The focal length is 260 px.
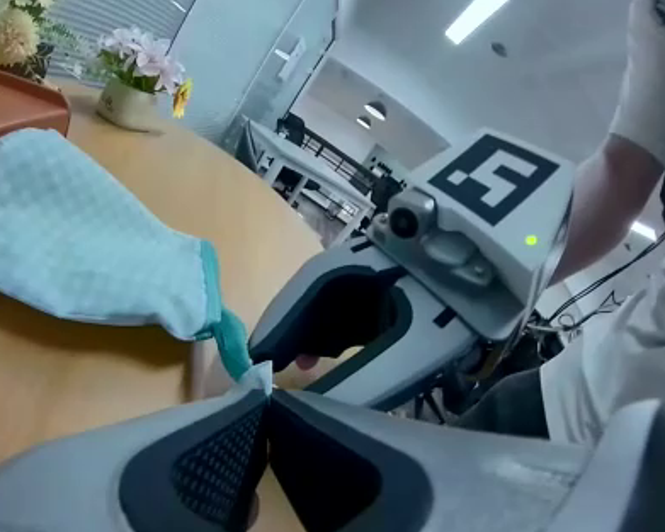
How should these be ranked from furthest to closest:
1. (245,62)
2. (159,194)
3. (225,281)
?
(245,62), (159,194), (225,281)

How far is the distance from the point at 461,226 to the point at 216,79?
189.1 centimetres

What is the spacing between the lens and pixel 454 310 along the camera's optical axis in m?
0.128

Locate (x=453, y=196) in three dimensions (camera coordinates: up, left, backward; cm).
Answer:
(3.7, -6.7, -13.7)

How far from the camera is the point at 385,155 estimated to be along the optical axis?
14.644 feet

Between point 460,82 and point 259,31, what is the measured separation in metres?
3.732

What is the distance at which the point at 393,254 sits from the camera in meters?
0.159

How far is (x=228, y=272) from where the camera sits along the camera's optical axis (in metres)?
0.244

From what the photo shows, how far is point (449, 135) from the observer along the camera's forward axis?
158.59 inches

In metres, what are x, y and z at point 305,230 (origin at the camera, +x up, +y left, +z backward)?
(0.074, 0.054, -0.523)

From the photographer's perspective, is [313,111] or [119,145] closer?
[119,145]

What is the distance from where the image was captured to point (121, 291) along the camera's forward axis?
11.3 cm

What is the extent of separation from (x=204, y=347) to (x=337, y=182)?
1.711 m

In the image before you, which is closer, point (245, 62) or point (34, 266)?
point (34, 266)

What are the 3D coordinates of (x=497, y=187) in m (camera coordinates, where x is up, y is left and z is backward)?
(0.040, -0.088, -0.127)

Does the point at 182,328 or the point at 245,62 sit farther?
the point at 245,62

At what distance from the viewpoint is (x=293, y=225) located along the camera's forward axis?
497 millimetres

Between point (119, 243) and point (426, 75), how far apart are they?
16.452 ft

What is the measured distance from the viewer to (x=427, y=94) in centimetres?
380.4

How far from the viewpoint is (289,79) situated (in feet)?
8.893

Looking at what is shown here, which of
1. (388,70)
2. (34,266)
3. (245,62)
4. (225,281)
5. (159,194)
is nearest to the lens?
(34,266)

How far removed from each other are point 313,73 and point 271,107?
1.408 m

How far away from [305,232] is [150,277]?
0.386m
